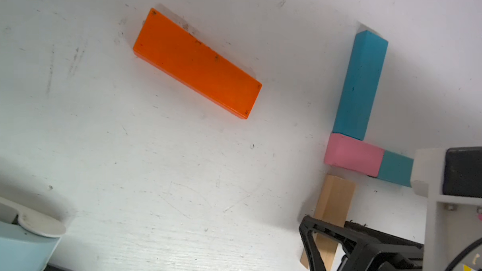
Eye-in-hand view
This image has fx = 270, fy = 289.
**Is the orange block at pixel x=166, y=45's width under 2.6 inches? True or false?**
True.

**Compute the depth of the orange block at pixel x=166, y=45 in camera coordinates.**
It's about 18.0 centimetres away.

